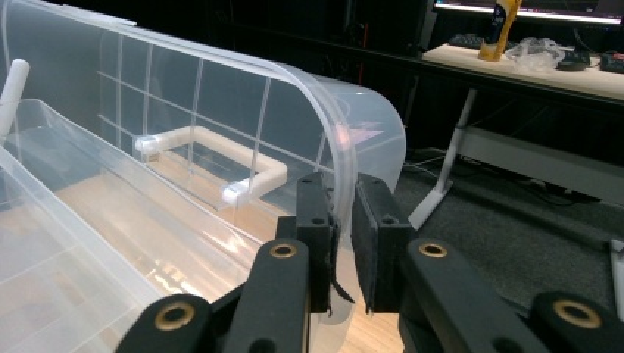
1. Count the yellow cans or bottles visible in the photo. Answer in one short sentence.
There is one yellow can or bottle.
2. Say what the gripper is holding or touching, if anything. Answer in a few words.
The edge of a clear plastic lid
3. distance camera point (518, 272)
That's 1242 mm.
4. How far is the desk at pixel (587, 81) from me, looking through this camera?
Its depth is about 834 mm.
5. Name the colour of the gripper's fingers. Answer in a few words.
Black
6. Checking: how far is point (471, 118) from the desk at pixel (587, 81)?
The distance is about 688 mm.
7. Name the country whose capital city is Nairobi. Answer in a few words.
Kenya
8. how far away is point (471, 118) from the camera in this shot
It's 1521 mm away.
